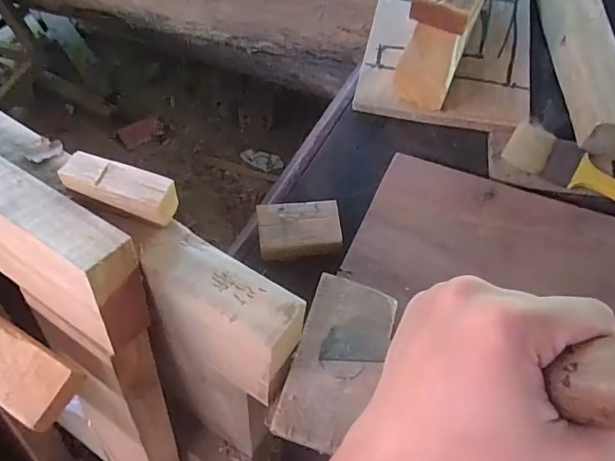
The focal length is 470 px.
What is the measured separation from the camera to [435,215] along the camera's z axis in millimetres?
410

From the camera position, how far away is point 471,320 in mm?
179

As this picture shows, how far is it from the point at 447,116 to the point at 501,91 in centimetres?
6.4

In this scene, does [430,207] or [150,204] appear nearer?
[150,204]

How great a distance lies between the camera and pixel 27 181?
300mm

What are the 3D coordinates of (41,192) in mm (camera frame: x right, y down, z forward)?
(-168, -24, 296)

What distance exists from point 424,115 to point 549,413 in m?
0.356

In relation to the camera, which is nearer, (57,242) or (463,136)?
(57,242)

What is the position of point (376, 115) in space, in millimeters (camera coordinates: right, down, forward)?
(71, -119, 491)

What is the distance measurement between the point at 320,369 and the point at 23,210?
0.211 meters

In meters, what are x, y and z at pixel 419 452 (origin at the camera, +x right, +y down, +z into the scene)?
(0.044, 0.088, 0.189)

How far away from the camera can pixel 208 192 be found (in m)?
1.298

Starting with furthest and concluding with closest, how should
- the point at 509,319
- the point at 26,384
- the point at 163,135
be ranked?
the point at 163,135 > the point at 26,384 > the point at 509,319

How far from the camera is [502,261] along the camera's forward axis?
390 mm

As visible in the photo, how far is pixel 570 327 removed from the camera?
0.172m

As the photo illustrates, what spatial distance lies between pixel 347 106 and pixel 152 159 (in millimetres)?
954

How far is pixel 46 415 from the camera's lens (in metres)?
0.310

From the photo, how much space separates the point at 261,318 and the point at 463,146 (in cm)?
29.8

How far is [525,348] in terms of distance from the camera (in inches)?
6.71

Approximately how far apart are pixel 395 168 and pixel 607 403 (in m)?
0.296

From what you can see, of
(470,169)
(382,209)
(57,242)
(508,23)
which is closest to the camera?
(57,242)

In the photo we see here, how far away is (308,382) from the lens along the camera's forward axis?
0.314 meters

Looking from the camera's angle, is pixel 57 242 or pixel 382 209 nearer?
pixel 57 242
